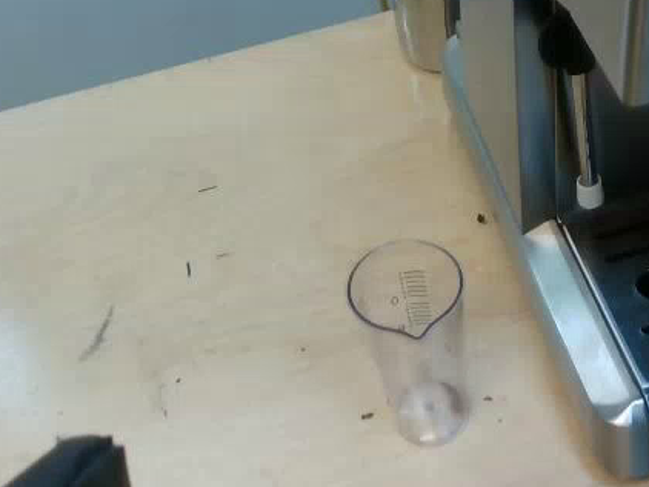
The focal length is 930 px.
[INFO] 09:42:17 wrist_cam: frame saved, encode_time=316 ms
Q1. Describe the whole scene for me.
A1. A pale surface with a few dark marks and crumbs on it fills most of the view. A see-through container stands near a silver machine that runs along the right side, and part of a metal container shows at the top. A dark object pokes in at the bottom left corner.

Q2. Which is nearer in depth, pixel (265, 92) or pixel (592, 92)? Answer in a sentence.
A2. Of pixel (265, 92) and pixel (592, 92), nearest the camera position is pixel (592, 92).

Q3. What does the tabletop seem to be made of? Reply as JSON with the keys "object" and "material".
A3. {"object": "tabletop", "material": "light wood"}

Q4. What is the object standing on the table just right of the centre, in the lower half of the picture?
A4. It is a clear measuring cup with a pouring lip.

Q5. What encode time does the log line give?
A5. 316 ms

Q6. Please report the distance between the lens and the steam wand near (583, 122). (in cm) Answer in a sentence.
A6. Judging by eye, the steam wand near (583, 122) is 41.8 cm from the camera.

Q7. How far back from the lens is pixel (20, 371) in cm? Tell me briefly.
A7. Pixel (20, 371) appears at a camera distance of 55.3 cm.

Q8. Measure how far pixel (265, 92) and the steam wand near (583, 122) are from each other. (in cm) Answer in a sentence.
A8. The 3D distance between pixel (265, 92) and the steam wand near (583, 122) comes to 30.6 cm.

